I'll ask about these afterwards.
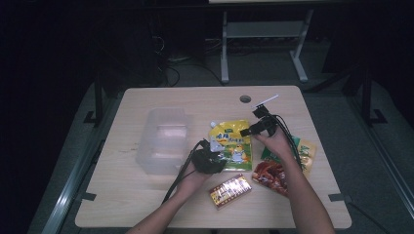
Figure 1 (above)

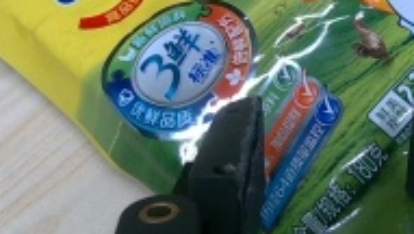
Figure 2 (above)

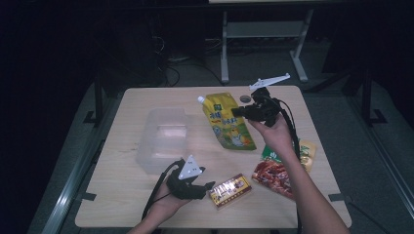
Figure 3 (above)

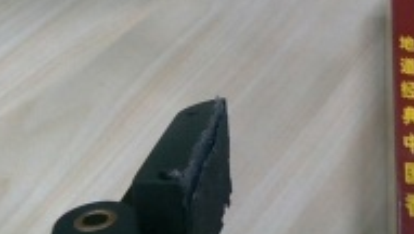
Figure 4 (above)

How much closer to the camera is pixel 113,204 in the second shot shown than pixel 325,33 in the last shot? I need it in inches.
2.7
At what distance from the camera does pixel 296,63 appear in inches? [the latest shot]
8.0
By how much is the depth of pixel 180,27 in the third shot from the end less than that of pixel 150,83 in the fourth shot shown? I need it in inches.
3.1
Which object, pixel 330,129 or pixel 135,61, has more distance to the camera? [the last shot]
pixel 135,61
